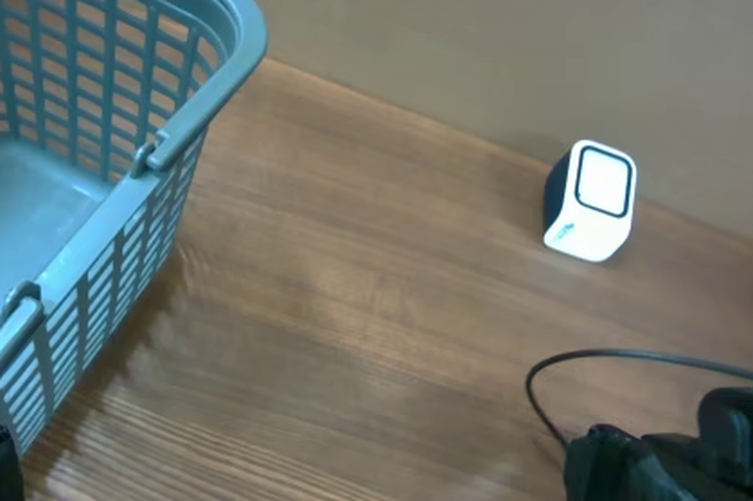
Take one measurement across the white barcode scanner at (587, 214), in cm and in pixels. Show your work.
Actual span ≈ 14.4 cm
Edge pixels: (583, 258), (595, 142)
Apparent span = √((595 - 583)² + (258 - 142)²) = 117 px
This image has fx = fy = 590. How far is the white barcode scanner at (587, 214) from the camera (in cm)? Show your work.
Distance = focal length × actual span / apparent span = 590 × 14.4 / 117 = 72.6 cm
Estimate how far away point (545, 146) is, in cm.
80.2
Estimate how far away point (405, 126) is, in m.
0.79
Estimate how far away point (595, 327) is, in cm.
67.5
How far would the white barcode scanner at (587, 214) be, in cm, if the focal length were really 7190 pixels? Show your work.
Distance = focal length × actual span / apparent span = 7190 × 14.4 / 117 = 884.9 cm
